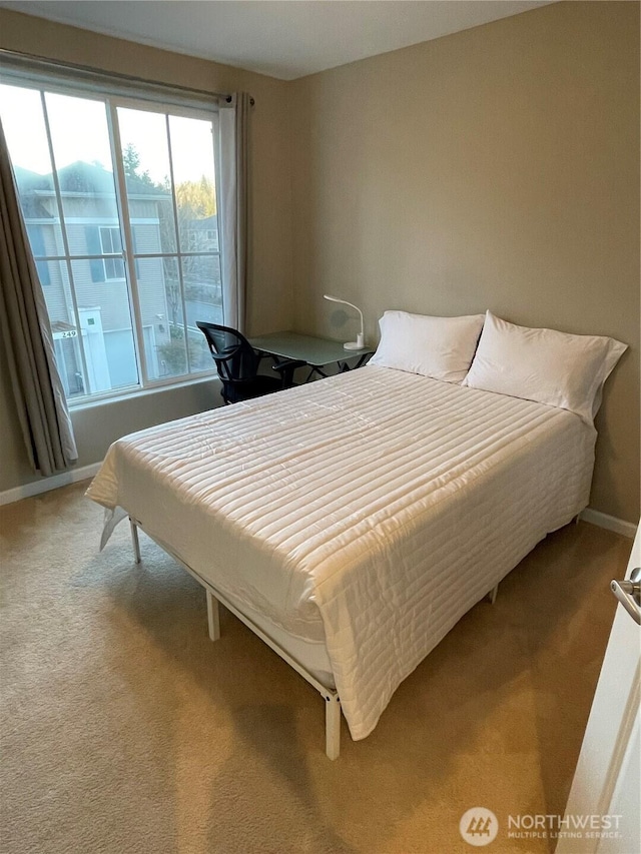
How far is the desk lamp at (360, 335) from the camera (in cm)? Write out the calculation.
Edge pixels: (334, 296), (356, 350)
Real size ≈ 38.8 cm
Apparent size = √((356 − 334)² + (350 − 296)²) = 58 px
Focal length ≈ 510 px
Distance from the camera = focal length × real size ÷ apparent size = 510 × 38.8 ÷ 58 = 341.2 cm
